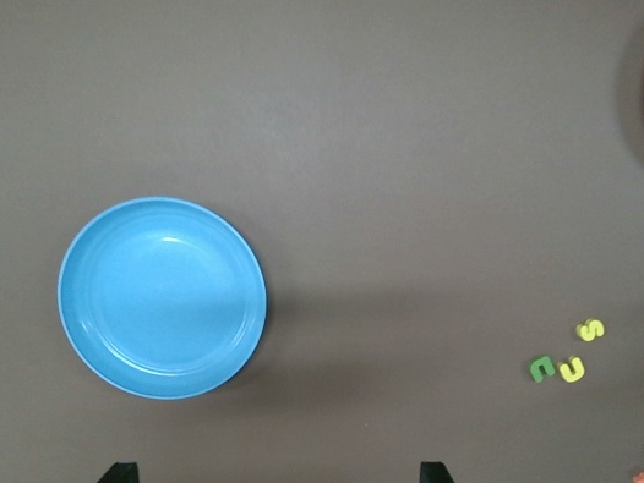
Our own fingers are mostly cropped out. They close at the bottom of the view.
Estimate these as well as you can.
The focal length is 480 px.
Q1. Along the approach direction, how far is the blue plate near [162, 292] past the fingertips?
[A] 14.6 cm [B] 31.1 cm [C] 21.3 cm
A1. [B] 31.1 cm

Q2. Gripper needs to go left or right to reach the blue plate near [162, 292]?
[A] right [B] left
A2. [B] left

